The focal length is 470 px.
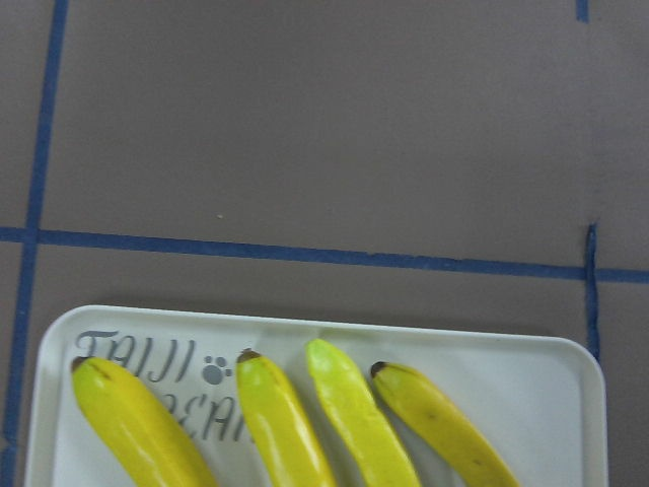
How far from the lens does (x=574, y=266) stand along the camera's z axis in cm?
35.2

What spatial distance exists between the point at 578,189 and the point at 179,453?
338mm

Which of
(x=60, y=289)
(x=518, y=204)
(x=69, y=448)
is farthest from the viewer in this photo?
(x=518, y=204)

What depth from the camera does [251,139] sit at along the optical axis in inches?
13.91

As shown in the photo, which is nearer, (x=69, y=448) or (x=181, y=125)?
(x=69, y=448)

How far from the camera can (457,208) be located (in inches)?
13.94

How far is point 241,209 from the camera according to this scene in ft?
1.13

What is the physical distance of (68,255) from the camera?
334mm

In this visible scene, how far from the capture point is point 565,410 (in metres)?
0.33

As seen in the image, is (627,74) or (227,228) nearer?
(227,228)

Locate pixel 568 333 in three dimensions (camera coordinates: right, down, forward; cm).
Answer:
(17.7, 6.3, 34.3)

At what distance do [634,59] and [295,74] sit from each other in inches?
10.81

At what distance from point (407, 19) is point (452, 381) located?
0.28 meters

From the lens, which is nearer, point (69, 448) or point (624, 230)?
point (69, 448)

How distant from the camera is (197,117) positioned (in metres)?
0.35

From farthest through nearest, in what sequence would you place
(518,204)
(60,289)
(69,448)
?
(518,204)
(60,289)
(69,448)

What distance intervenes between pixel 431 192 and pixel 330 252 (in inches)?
3.51

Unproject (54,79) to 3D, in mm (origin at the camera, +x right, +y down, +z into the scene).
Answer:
(-202, -124, 350)

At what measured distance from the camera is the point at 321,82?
0.36 metres

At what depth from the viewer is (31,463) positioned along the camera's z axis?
300mm

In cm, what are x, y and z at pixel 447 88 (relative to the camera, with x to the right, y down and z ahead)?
(9.6, -12.3, 36.8)

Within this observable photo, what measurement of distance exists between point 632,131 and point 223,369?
1.184 feet

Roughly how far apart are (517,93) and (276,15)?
0.20 metres
